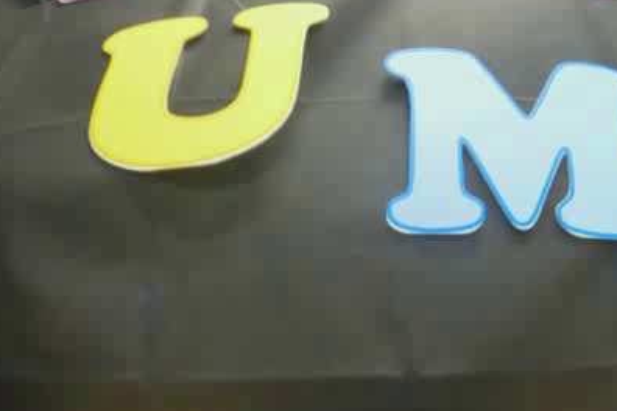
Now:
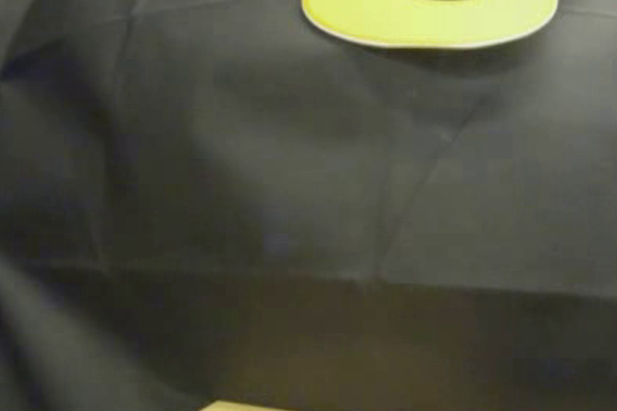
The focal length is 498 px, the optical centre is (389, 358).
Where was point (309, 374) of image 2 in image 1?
out of view
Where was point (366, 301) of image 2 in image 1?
[146, 393]
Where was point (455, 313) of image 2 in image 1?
[215, 399]
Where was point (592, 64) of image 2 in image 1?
[334, 154]
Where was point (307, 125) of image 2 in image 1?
[93, 245]
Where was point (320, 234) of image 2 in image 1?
[106, 339]
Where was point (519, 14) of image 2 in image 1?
[257, 122]
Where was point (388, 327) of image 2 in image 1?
out of view
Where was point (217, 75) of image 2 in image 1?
[28, 202]
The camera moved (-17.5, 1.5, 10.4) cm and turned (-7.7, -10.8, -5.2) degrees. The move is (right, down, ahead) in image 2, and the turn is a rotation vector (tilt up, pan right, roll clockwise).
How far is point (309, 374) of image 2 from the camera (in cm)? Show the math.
In image 1: out of view, so can't triangulate
Depth ≈ 58.1 cm
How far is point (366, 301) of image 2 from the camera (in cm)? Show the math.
In image 1: (146, 393)
Lens distortion: too large to triangulate
Depth ≈ 53.8 cm
